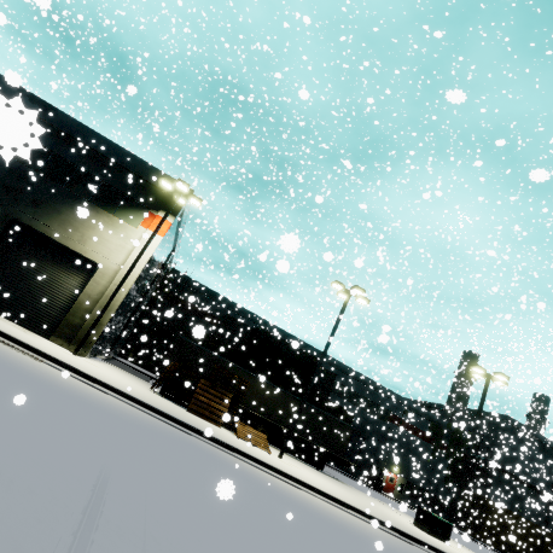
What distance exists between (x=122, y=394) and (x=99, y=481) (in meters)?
9.25

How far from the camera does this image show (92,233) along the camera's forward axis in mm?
20850

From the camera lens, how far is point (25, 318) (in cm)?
1942

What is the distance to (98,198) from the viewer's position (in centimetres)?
2142

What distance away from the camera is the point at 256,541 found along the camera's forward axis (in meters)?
6.46

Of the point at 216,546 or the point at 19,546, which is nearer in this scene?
the point at 19,546

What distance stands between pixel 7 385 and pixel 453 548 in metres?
22.4

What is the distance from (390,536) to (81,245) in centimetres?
1962

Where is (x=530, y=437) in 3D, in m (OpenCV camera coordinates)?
(34.94, 22.17, 54.51)

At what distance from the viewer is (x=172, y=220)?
72.6 feet

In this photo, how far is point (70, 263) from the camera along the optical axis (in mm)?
20537

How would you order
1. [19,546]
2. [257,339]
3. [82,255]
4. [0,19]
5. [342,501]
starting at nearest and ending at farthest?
[19,546]
[0,19]
[342,501]
[82,255]
[257,339]

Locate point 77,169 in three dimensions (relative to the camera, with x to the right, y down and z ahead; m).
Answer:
(-11.19, -6.01, 21.37)

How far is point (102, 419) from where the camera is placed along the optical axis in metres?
9.34

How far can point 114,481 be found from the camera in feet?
19.0

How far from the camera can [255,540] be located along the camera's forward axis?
21.3 feet

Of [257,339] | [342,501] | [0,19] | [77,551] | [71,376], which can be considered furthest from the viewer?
[257,339]

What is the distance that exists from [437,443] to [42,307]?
157 feet

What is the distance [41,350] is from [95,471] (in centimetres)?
958

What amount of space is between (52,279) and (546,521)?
6561 cm

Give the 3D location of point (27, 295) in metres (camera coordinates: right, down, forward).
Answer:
(-12.81, 0.95, 19.63)

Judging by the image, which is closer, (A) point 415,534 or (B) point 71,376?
(B) point 71,376

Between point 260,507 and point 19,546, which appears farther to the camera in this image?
point 260,507
